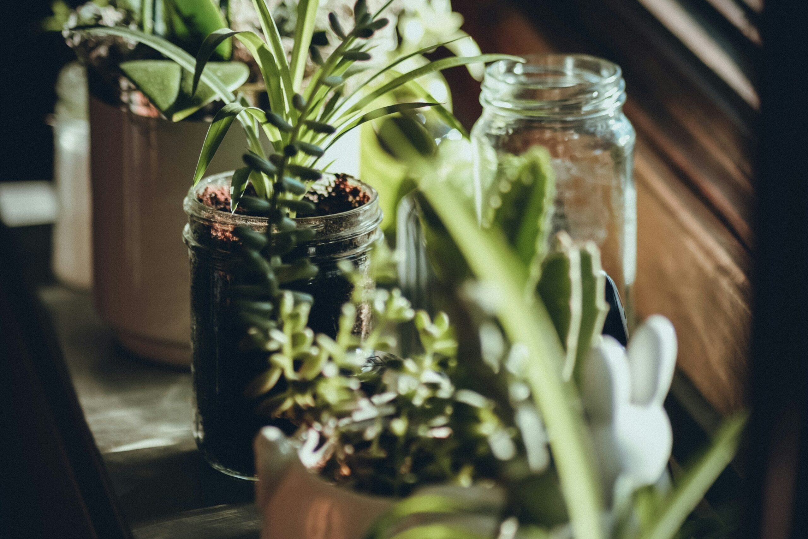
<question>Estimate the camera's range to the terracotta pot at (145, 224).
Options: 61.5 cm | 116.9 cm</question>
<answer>61.5 cm</answer>
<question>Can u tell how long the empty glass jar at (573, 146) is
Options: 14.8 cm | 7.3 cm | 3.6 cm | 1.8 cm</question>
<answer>14.8 cm</answer>
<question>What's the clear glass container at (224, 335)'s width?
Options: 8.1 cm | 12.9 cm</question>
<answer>8.1 cm</answer>
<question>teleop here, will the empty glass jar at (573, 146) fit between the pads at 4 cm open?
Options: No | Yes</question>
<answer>No</answer>
